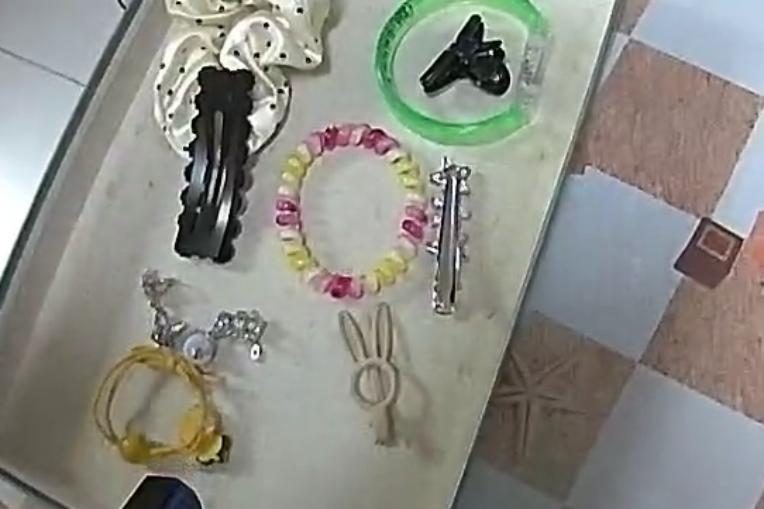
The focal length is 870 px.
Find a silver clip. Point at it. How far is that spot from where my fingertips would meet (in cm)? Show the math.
Where the fingertips would meet: at (514, 497), depth ≈ 12.9 cm
Silver clip: at (447, 240), depth ≈ 34.6 cm
Ahead = object depth − fingertip depth = 34.6 − 12.9 = 21.7 cm
Right of the fingertips ≈ -2.5 cm
Down from the fingertips ≈ -4.3 cm
Distance = √(ahead² + right² + down²) = √(21.7² + (-2.5)² + (-4.3)²) = 22.3 cm
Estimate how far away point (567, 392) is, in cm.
33.5
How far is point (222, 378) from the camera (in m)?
0.34
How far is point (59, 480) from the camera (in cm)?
32.9
